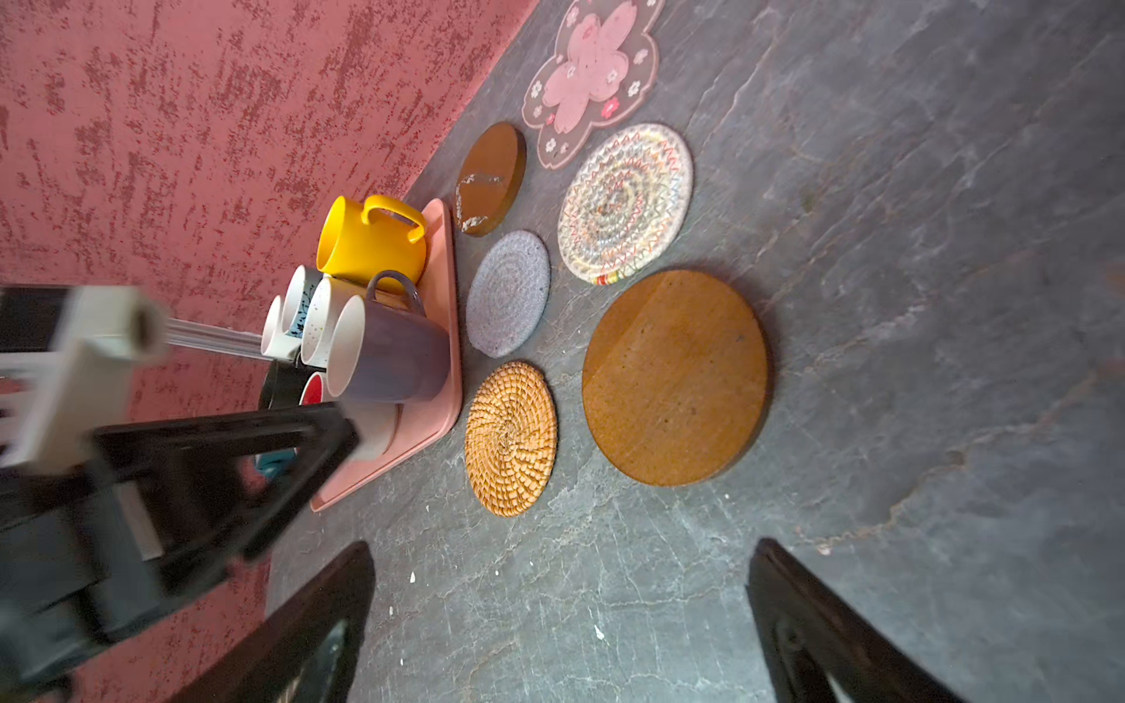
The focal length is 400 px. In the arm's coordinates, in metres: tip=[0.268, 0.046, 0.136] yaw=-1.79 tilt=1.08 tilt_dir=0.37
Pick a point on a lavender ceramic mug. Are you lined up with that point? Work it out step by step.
Lavender ceramic mug: at (389, 359)
Where the gripper would land if lowered straight down: (752, 532)
Error right in the image: about -0.256 m
Error up in the image: about 0.119 m
Image right, in the arm's axes = (cos(yaw), sin(yaw)) = (cos(-1.79), sin(-1.79)) = (-0.217, -0.976)
Image up, in the arm's axes = (-sin(yaw), cos(yaw)) = (0.976, -0.217)
Move = error right * image right + error up * image up = -0.256 * (-0.217, -0.976) + 0.119 * (0.976, -0.217) = (0.172, 0.224) m
Goal = tip + move = (0.268, 0.046) + (0.172, 0.224) = (0.440, 0.270) m
Length of the move = sqrt(0.172^2 + 0.224^2) = 0.282 m
Lined up (within 0.02 m)? 0.282 >= 0.02, so no
